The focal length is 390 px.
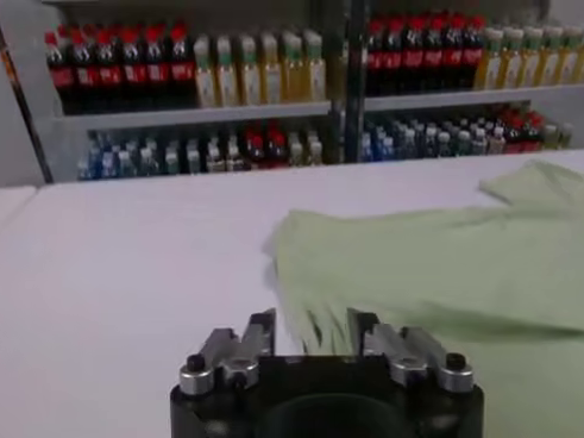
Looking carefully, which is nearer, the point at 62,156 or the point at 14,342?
the point at 14,342

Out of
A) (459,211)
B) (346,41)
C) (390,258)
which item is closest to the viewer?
(390,258)

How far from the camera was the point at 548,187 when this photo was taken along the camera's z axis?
583mm

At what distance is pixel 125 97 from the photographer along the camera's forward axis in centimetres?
124.9

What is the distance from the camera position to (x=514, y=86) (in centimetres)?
140.4

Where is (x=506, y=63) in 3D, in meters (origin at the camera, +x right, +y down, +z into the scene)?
(0.742, -0.537, 1.364)

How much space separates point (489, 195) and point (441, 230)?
0.133 meters

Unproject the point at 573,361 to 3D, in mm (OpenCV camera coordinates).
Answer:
(232, 117, 319)

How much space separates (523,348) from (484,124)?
1.411m

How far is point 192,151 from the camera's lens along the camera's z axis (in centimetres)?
137.3

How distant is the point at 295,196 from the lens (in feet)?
1.878

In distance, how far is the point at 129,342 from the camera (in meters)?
0.345

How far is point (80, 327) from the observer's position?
36.0cm

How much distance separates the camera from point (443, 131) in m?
1.553

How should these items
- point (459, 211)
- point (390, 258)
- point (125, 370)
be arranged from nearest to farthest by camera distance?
point (125, 370), point (390, 258), point (459, 211)

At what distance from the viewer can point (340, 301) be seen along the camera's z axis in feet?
1.259

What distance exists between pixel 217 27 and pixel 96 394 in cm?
144.2

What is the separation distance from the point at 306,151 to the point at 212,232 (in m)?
0.983

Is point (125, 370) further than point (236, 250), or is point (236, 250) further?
point (236, 250)

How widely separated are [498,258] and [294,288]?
23.4 centimetres

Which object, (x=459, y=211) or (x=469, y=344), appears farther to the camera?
(x=459, y=211)

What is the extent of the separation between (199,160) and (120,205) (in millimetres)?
850

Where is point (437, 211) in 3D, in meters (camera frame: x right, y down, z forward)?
(0.194, -0.010, 0.527)
